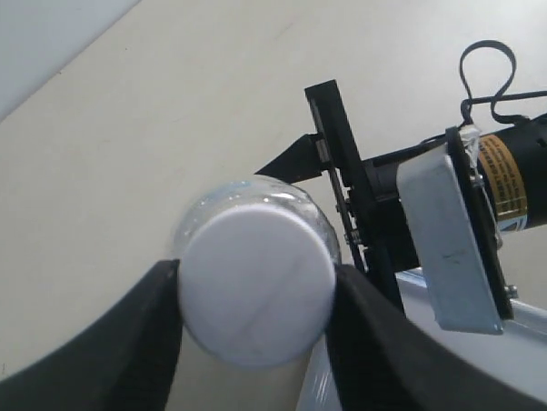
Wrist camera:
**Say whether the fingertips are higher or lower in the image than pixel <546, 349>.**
higher

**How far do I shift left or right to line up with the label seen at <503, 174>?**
right: 0.123 meters

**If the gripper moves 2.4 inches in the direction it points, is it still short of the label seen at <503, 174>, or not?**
yes

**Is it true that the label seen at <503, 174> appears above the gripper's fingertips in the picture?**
yes

